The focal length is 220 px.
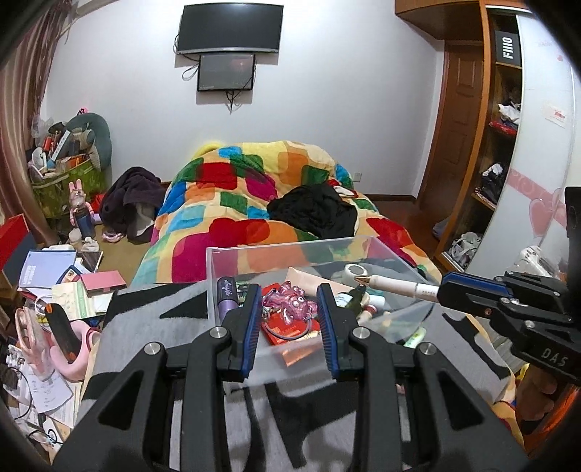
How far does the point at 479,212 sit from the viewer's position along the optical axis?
3.996 feet

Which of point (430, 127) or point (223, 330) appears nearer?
point (223, 330)

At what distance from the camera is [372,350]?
0.219 feet

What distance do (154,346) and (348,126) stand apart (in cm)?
202.2

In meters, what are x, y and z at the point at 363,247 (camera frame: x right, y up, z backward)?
(0.118, -0.021, -0.352)

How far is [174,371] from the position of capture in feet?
0.20

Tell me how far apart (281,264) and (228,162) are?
649 millimetres

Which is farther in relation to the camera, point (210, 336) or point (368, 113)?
point (368, 113)

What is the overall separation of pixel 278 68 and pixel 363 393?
1818 mm

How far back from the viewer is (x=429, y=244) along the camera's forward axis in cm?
162.5

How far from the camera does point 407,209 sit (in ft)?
7.20

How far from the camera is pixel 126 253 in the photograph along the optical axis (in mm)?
695

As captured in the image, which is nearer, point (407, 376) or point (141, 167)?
point (407, 376)

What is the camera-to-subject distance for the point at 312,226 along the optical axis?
0.70m

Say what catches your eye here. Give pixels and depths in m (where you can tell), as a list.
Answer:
- multicoloured patchwork quilt (232, 203): 0.724 m
- red card (287, 333): 0.223 m
- pink glittery charm (291, 303)
- purple tube (226, 293): 0.252 m
- grey-and-black blanket (153, 326): 0.221 m

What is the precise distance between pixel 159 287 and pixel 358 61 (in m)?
2.05

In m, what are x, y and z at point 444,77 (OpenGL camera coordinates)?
(1.564, 1.605, -1.432)

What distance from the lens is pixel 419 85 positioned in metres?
1.60
